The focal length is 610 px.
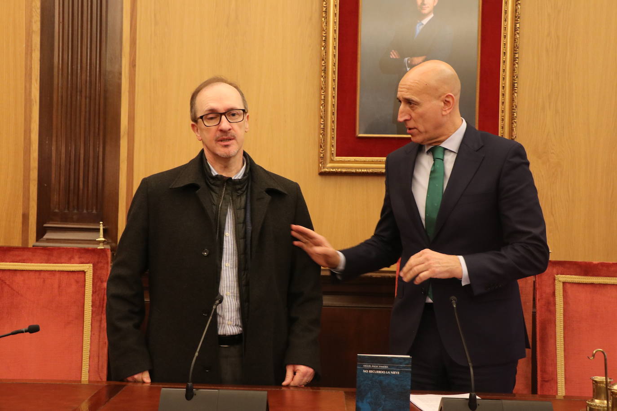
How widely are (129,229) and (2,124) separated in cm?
142

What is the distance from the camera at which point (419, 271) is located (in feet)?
5.95

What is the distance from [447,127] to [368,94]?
919 mm

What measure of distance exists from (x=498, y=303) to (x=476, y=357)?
19 cm

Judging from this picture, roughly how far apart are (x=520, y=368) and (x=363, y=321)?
75 centimetres

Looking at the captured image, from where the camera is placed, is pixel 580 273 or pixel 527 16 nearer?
pixel 580 273

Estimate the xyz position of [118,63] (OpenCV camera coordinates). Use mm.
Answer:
(-936, -699, 2986)

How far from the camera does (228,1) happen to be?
301 centimetres

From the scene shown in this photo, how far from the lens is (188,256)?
2023 mm

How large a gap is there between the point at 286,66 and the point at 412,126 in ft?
3.60

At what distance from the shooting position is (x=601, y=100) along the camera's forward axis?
297 centimetres

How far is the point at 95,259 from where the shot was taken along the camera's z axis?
7.37 ft

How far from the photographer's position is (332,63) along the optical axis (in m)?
2.96

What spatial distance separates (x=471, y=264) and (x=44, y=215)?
212 centimetres

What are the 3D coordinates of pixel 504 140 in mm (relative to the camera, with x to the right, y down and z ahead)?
(664, -220, 2061)

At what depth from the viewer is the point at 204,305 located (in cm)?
200

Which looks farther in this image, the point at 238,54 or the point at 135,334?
the point at 238,54

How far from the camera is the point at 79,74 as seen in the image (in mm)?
2951

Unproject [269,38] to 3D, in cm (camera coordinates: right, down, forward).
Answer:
(-20, -83, 301)

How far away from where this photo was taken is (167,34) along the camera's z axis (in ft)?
9.88

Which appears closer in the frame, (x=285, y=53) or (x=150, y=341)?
(x=150, y=341)
